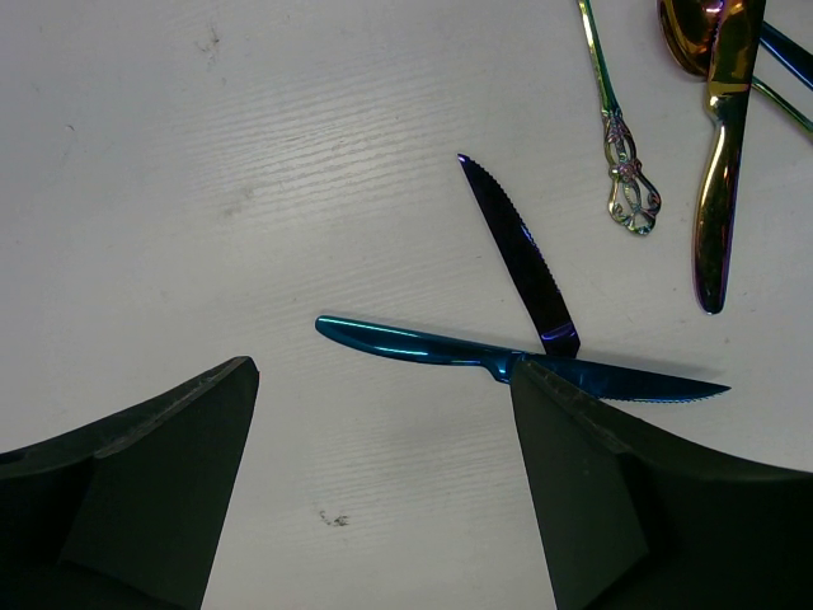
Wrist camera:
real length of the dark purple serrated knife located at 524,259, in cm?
approx. 11.0 cm
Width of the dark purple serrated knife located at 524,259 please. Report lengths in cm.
approx. 1.8 cm
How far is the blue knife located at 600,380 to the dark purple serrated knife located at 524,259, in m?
approx. 0.075 m
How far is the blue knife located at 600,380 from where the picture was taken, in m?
approx. 0.260 m
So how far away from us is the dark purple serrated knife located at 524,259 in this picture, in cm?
approx. 25.9 cm
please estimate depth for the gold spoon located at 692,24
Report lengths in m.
approx. 0.234 m
